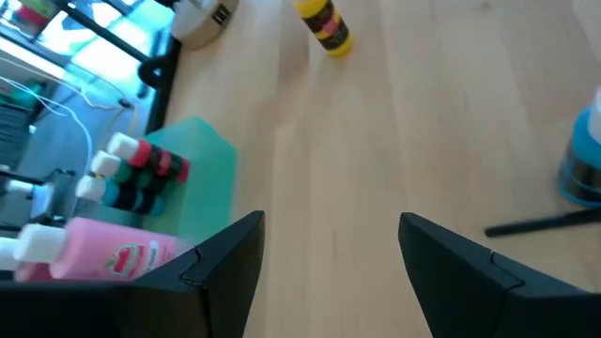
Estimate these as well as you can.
- Ranking the spot at pixel x=422, y=127 and the spot at pixel x=58, y=74 by distance from the camera, which comes out farther?
- The spot at pixel x=58, y=74.
- does the spot at pixel x=476, y=64 exceed 10 centimetres in distance from the camera
Return a boolean.
- True
- Need to know the nearer one: the spot at pixel x=117, y=71 or the spot at pixel x=69, y=235.
- The spot at pixel x=69, y=235.
- How far is the spot at pixel x=69, y=235 from the spot at pixel x=58, y=74 in centimeters?
- 489.2 centimetres.
- Check whether the spot at pixel x=510, y=198 lies at a greater depth than the spot at pixel x=496, y=256. Return a boolean.
- True
